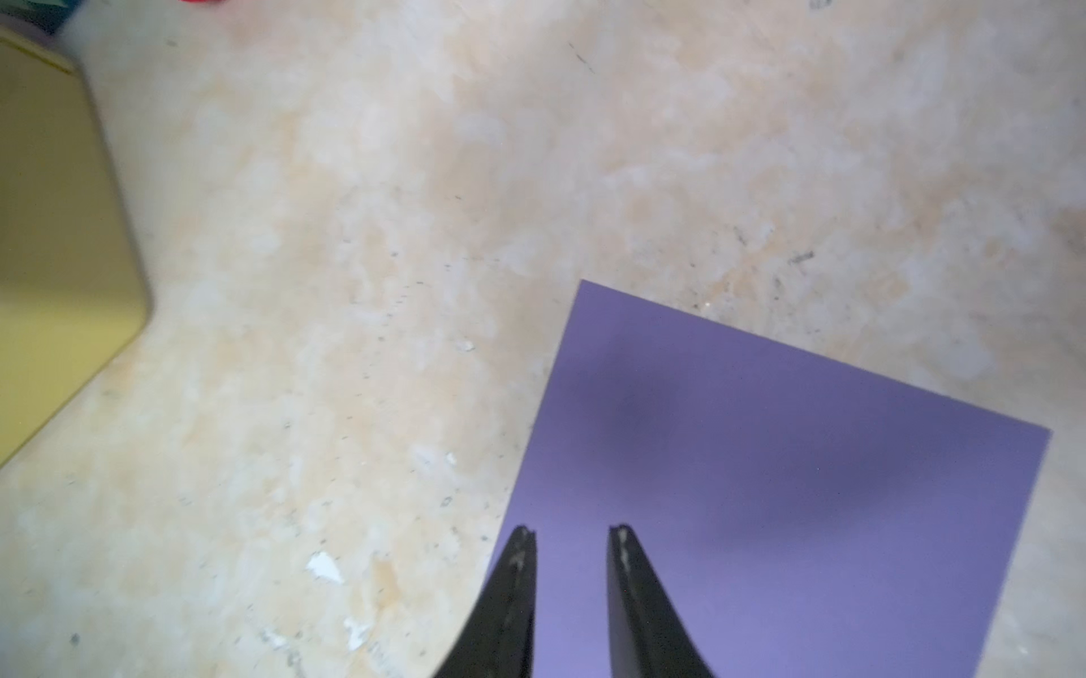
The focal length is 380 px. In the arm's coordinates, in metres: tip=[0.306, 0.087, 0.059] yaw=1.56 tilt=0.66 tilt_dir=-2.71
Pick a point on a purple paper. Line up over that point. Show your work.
Purple paper: pixel (820, 495)
Spot straight below the gripper: (603, 494)
Offset right in the image ≈ 0.069 m
Offset up in the image ≈ 0.005 m
Image right, in the arm's axes = (cos(yaw), sin(yaw)) = (cos(1.56), sin(1.56)) = (0.011, 1.000)
Image up, in the arm's axes = (-sin(yaw), cos(yaw)) = (-1.000, 0.011)
Move = offset right × image right + offset up × image up = 0.069 × (0.011, 1.000) + 0.005 × (-1.000, 0.011) = (-0.004, 0.069) m
Target = tip + move = (0.306, 0.087) + (-0.004, 0.069) = (0.302, 0.156) m
Distance to move = √((-0.004)² + 0.069²) = 0.069 m
Lined up to begin with (within 0.02 m)? 0.069 ≥ 0.02, so no
